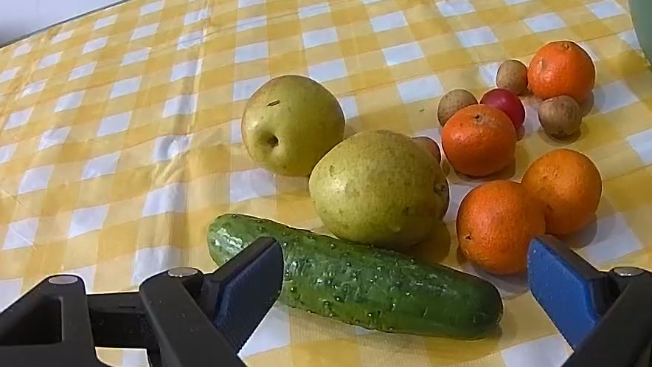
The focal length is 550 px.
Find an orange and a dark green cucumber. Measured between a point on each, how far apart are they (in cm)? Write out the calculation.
Orange: at (498, 220), depth ≈ 24.4 cm
Dark green cucumber: at (383, 290), depth ≈ 22.8 cm
Difference in the image plane ≈ 5.8 cm
Depth difference = 24.4 − 22.8 = 1.6 cm
Total distance = √(difference in the image plane² + depth difference²) = √(5.8² + 1.6²) = 6.0 cm
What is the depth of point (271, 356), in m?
0.24
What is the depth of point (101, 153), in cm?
38.0
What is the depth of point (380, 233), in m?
0.25
